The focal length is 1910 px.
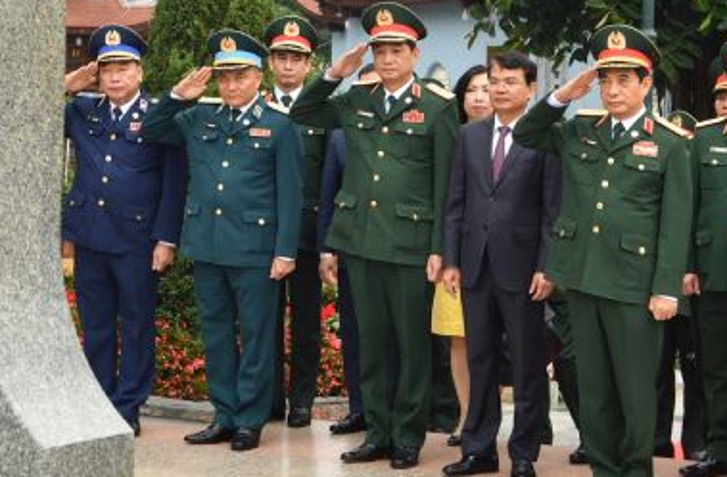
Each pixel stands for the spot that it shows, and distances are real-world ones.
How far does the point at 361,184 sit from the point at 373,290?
18.5 inches

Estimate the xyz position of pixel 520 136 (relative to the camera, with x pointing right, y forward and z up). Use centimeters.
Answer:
(63, 773, 41)

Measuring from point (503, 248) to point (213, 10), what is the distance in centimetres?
363

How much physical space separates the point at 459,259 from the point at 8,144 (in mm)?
3736

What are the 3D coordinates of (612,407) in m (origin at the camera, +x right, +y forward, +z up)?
(0.98, 7.58, -0.66)

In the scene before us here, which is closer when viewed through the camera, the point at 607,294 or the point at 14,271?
the point at 14,271

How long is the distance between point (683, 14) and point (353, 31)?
21628 millimetres

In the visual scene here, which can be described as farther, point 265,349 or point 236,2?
point 236,2

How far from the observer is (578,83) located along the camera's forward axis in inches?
288

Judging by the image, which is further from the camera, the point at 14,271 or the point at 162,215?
the point at 162,215

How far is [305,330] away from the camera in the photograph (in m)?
9.25

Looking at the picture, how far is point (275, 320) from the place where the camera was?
870 cm

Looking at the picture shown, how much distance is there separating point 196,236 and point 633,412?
85.4 inches

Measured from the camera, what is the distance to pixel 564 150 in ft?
25.2

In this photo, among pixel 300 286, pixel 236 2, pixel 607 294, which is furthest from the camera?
pixel 236 2

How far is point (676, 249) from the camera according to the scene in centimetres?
746

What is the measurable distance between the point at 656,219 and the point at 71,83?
2784 millimetres

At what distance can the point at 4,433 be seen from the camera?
4.46 meters

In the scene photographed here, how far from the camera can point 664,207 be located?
24.5 ft

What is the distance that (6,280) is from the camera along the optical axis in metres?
4.67

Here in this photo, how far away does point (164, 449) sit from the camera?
28.1ft

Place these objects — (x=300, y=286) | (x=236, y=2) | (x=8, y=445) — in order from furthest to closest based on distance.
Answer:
(x=236, y=2), (x=300, y=286), (x=8, y=445)

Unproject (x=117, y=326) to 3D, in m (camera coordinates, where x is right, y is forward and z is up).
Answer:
(-1.15, 8.97, -0.41)
